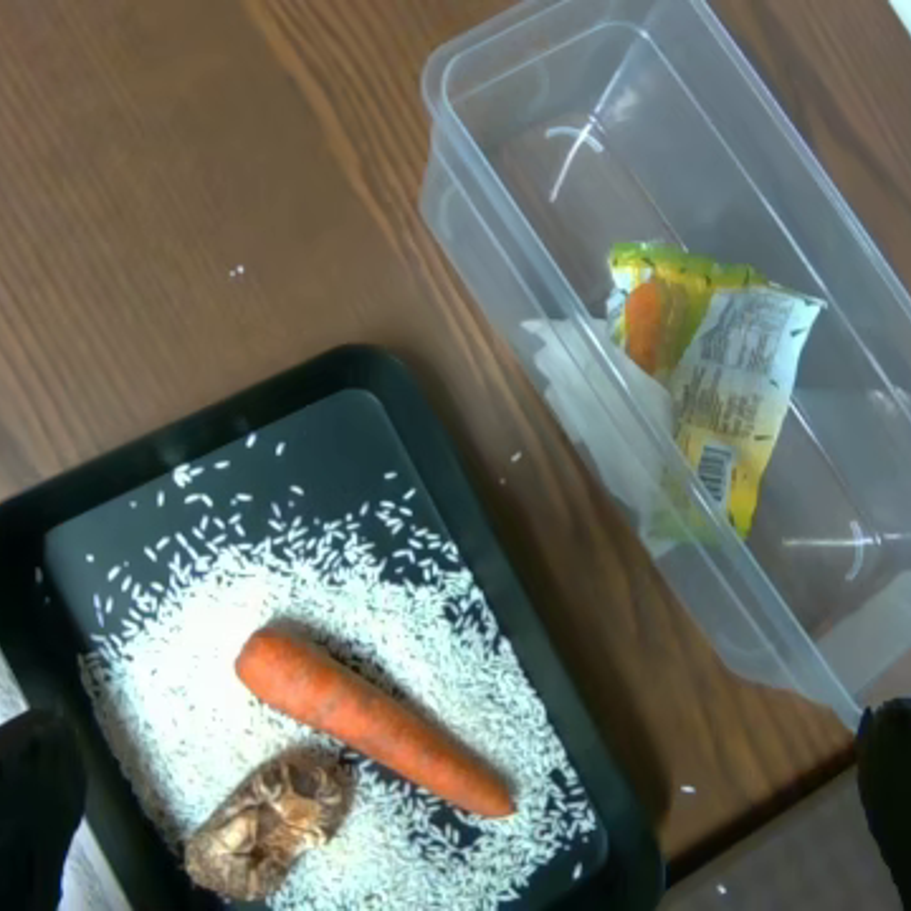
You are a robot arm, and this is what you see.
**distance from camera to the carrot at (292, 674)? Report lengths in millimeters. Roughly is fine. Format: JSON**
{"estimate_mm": 332}

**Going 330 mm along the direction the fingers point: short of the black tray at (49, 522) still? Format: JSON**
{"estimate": false}

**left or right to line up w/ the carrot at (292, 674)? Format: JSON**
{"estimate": "left"}

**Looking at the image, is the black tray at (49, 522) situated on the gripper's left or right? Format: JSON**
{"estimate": "left"}

